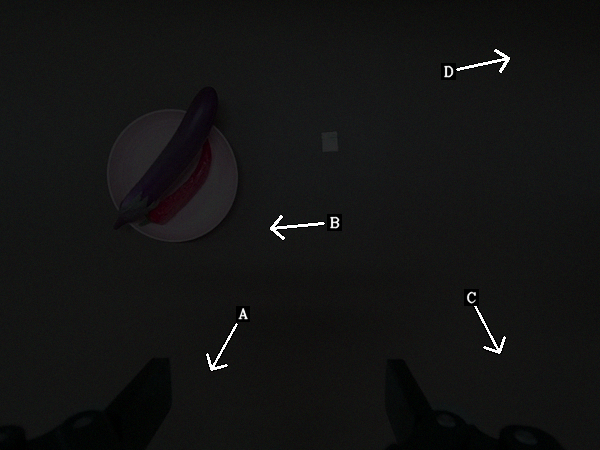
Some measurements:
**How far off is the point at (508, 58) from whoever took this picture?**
0.547 m

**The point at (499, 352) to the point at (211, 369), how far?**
0.472 m

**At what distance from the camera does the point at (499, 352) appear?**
0.587 m

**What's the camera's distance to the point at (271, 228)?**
0.576 m

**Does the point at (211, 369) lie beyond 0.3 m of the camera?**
yes

